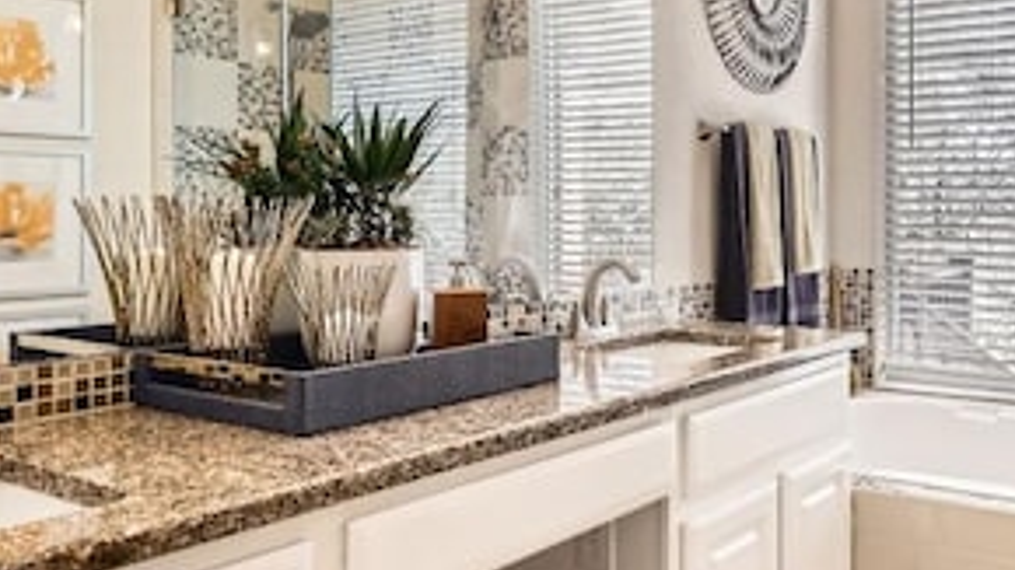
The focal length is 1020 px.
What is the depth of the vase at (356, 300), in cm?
158.5
